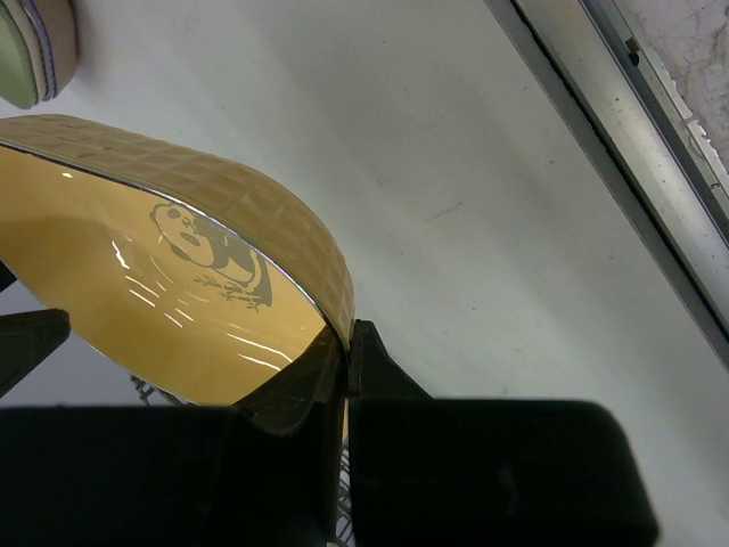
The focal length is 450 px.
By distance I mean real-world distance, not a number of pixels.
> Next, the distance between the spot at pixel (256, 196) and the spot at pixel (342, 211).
20.4 centimetres
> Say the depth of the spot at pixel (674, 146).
17.0 centimetres
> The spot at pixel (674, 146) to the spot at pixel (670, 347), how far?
11.2 centimetres
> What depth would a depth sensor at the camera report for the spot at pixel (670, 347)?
22.9 centimetres
